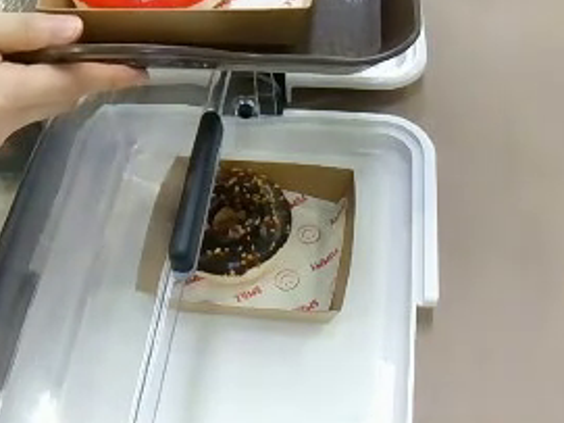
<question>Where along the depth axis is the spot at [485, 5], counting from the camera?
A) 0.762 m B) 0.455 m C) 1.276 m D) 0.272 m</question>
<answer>A</answer>
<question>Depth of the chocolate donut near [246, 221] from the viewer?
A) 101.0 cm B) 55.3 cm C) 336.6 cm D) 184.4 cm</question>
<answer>B</answer>
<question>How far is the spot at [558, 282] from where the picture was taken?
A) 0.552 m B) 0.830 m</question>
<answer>A</answer>
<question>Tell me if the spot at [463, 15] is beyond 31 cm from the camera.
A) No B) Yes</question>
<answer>B</answer>
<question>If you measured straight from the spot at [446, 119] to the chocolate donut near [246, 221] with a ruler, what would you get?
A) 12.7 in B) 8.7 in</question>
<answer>B</answer>
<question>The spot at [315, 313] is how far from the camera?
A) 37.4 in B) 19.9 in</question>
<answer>B</answer>
